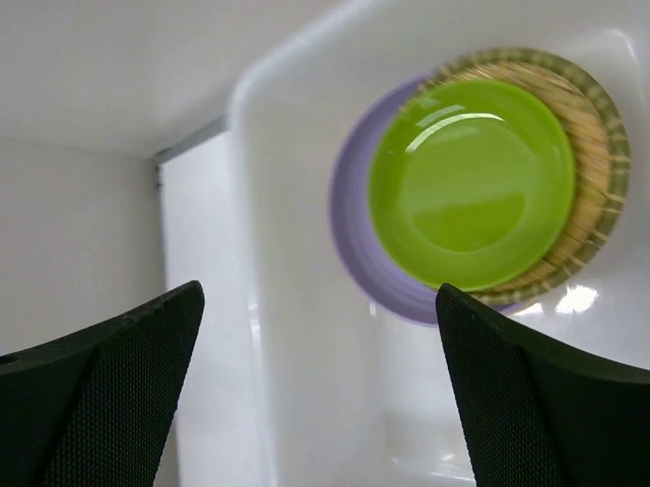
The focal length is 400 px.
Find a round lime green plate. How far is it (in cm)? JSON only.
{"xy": [472, 183], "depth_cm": 28.5}
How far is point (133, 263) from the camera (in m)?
0.679
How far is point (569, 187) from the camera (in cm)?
24.0
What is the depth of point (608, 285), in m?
0.266
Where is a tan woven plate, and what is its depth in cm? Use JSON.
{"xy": [585, 111], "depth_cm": 23.7}
